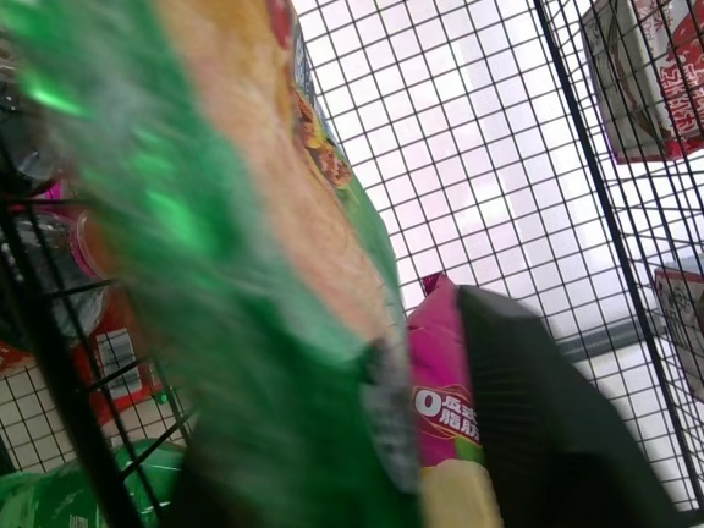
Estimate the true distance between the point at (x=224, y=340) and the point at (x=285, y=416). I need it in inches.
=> 0.5 inches
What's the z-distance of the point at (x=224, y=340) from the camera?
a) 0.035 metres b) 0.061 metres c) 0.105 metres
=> b) 0.061 metres
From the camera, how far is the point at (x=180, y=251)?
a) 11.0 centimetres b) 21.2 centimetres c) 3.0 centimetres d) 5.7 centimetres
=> d) 5.7 centimetres
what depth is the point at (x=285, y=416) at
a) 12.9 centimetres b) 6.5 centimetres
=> b) 6.5 centimetres
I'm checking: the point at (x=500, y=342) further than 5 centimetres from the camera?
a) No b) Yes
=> b) Yes
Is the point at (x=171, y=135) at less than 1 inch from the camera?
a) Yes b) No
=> b) No
